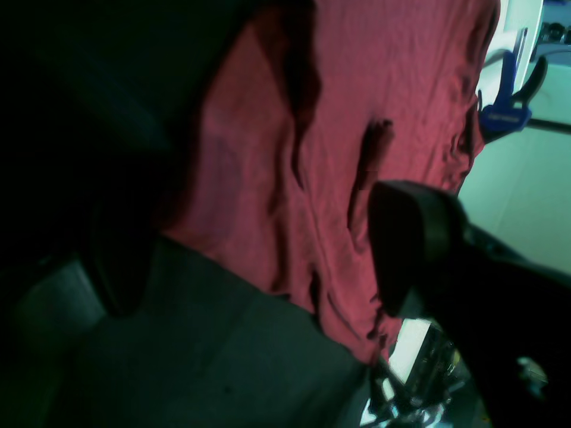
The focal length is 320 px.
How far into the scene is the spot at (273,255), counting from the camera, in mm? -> 191
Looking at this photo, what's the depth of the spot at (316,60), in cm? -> 15.9
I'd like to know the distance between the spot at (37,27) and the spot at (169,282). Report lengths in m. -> 0.099
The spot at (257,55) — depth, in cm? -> 13.3
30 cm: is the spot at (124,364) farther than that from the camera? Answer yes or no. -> No
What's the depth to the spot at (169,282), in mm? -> 139
